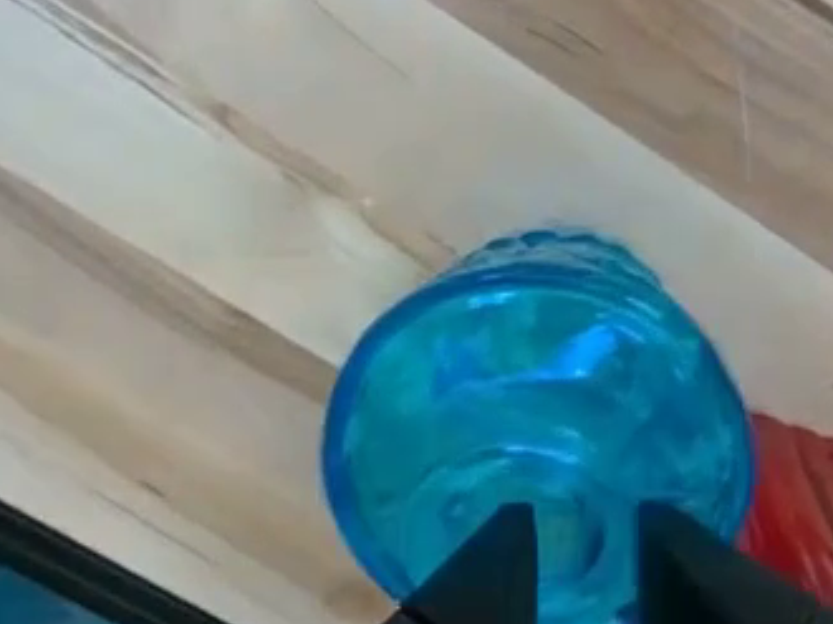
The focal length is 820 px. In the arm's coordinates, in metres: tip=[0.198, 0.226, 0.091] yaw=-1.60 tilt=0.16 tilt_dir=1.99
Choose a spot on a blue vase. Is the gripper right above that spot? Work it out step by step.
Blue vase: pixel (533, 390)
Going straight down, the gripper lands at: (595, 501)
Error right in the image ≈ -0.009 m
Error up in the image ≈ 0.014 m
Image right, in the arm's axes = (cos(yaw), sin(yaw)) = (cos(-1.60), sin(-1.60)) = (-0.029, -1.000)
Image up, in the arm's axes = (-sin(yaw), cos(yaw)) = (1.000, -0.029)
Move = error right × image right + error up × image up = -0.009 × (-0.029, -1.000) + 0.014 × (1.000, -0.029) = (0.014, 0.009) m
Goal = tip + move = (0.198, 0.226) + (0.014, 0.009) = (0.212, 0.235) m
Length of the move = √(0.014² + 0.009²) = 0.017 m
Lined up (within 0.02 m)? 0.017 < 0.02, so yes
